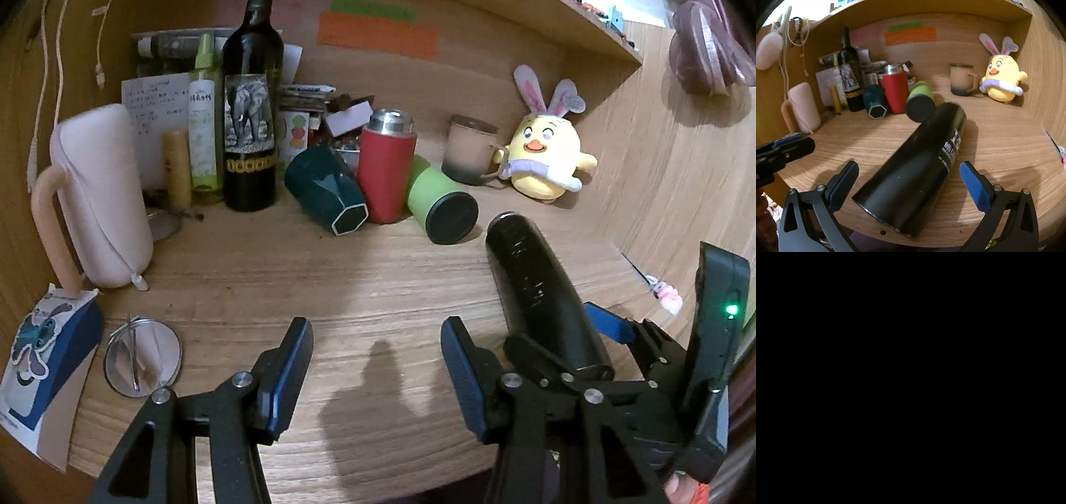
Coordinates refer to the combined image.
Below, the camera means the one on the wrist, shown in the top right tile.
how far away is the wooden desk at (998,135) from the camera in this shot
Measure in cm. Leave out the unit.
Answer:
19.2
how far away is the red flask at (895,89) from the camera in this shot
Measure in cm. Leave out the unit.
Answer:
27.8
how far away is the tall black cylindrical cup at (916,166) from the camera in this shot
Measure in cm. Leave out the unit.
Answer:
9.7
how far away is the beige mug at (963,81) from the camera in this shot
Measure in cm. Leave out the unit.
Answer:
35.6
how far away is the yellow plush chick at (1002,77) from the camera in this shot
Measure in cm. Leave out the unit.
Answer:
26.6
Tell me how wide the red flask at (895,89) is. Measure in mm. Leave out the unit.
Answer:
60
